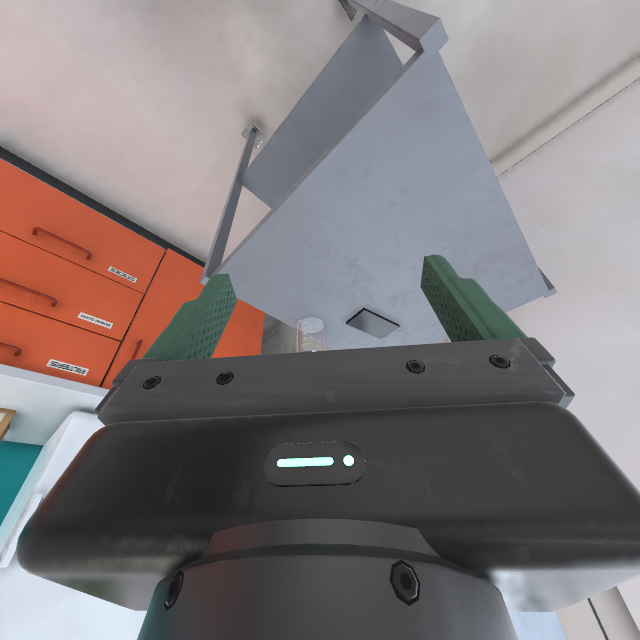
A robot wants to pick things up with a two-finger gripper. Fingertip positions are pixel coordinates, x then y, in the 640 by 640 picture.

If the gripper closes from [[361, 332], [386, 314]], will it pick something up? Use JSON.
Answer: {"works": true}

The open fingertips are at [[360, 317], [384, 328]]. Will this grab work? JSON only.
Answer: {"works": false, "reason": "too_narrow"}

